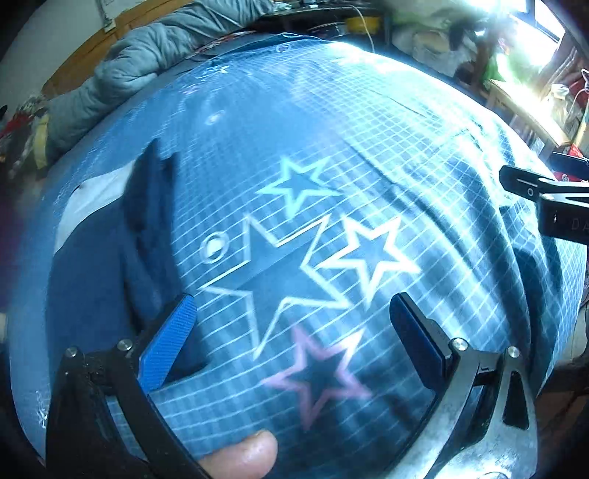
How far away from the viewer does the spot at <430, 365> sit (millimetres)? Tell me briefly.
60 millimetres, roughly.
